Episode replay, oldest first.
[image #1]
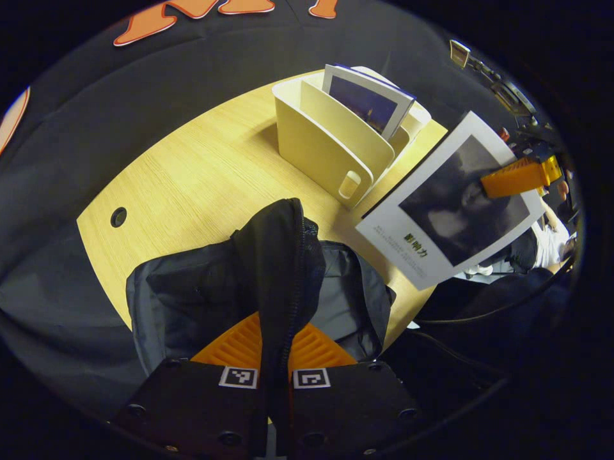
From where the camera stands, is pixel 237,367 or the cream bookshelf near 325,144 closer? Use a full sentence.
In the comparison between pixel 237,367 and the cream bookshelf near 325,144, the closer to the camera is pixel 237,367.
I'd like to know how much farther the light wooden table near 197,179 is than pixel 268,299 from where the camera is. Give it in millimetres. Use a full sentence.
The depth of the light wooden table near 197,179 exceeds that of pixel 268,299 by 262 mm.
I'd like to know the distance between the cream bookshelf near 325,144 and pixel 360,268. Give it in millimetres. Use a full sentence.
The distance separating the cream bookshelf near 325,144 and pixel 360,268 is roughly 226 mm.
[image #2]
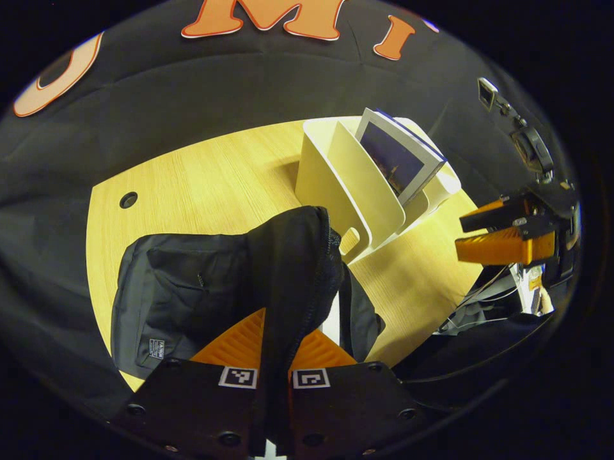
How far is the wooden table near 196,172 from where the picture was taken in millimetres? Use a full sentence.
From the lens, the wooden table near 196,172 is about 422 mm away.
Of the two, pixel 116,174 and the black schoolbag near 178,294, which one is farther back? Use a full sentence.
Ranking pixel 116,174 and the black schoolbag near 178,294 by depth, the farther comes out as pixel 116,174.
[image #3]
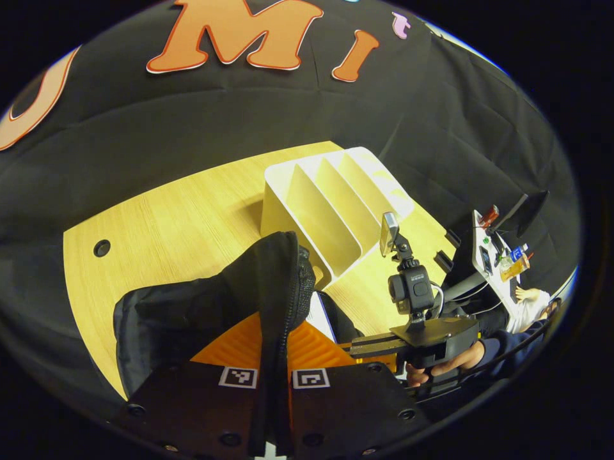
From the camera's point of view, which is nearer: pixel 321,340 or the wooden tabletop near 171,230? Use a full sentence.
Comparing how far pixel 321,340 and the wooden tabletop near 171,230 are from the camera, the nearer is pixel 321,340.
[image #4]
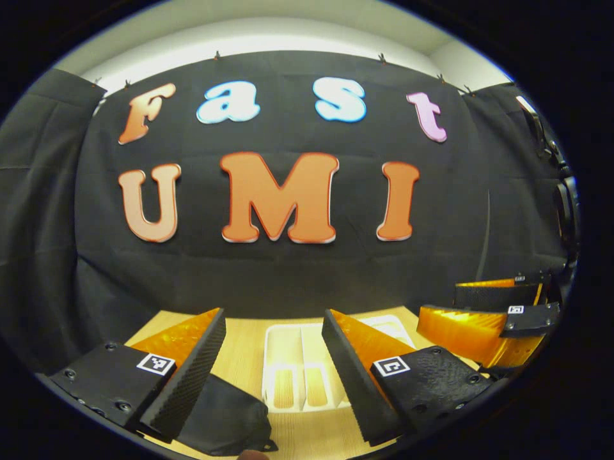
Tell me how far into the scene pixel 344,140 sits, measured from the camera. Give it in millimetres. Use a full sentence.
The depth at pixel 344,140 is 586 mm.
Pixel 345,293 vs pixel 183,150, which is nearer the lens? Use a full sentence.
From the camera's viewpoint, the closer of pixel 345,293 and pixel 183,150 is pixel 183,150.
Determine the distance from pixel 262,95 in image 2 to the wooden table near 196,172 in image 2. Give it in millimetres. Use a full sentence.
Pixel 262,95 in image 2 and the wooden table near 196,172 in image 2 are 294 mm apart.
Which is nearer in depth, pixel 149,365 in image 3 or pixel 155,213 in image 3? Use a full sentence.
Of pixel 149,365 in image 3 and pixel 155,213 in image 3, nearest the camera position is pixel 149,365 in image 3.
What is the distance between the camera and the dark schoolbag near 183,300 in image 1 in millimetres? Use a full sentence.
The dark schoolbag near 183,300 in image 1 is at a depth of 260 mm.
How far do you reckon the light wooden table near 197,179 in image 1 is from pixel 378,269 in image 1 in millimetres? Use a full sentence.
As the crow flies, the light wooden table near 197,179 in image 1 to pixel 378,269 in image 1 is 422 mm.
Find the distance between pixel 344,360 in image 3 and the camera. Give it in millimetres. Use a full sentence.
Measured from the camera, pixel 344,360 in image 3 is 82 mm away.
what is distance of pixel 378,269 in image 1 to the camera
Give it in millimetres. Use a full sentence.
The distance between the lens and pixel 378,269 in image 1 is 367 mm.
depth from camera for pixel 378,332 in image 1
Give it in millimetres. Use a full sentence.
Measured from the camera, pixel 378,332 in image 1 is 286 mm away.
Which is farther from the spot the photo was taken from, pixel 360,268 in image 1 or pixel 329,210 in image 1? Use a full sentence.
Between pixel 360,268 in image 1 and pixel 329,210 in image 1, the one lying at greater depth is pixel 329,210 in image 1.
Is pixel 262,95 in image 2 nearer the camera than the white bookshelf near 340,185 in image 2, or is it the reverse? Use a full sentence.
Of pixel 262,95 in image 2 and the white bookshelf near 340,185 in image 2, the one in front from the camera's view is the white bookshelf near 340,185 in image 2.
